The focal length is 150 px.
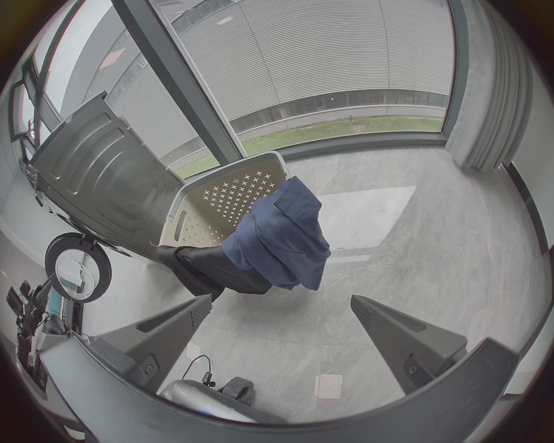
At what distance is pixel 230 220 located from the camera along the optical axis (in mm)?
620

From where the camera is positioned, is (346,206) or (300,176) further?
(300,176)

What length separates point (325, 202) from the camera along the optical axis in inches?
26.07

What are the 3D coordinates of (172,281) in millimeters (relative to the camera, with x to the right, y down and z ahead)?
(-591, 344, 707)

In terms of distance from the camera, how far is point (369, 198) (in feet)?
1.97

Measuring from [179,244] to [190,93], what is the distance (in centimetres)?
70.8

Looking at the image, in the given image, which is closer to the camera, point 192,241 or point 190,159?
point 192,241

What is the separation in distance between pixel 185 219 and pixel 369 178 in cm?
81.3

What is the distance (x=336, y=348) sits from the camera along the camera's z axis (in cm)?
36.8

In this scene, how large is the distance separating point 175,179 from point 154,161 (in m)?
0.13

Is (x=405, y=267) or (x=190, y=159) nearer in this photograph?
(x=405, y=267)

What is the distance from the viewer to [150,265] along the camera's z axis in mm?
843

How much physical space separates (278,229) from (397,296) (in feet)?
1.59

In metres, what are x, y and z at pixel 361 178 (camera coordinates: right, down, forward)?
(0.418, -0.213, 0.668)

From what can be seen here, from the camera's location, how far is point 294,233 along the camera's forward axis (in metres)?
0.25

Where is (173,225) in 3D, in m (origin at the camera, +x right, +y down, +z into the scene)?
(-0.320, 0.014, 0.408)

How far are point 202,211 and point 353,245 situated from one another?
581 millimetres

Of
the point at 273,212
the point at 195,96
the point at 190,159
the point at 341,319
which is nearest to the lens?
the point at 273,212

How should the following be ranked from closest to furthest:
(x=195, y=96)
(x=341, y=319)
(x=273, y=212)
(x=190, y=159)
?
(x=273, y=212) → (x=341, y=319) → (x=195, y=96) → (x=190, y=159)

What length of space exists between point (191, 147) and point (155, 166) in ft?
1.59

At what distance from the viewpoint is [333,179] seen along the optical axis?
2.357 ft

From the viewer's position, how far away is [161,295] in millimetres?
684

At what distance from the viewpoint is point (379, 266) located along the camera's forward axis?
0.45 m
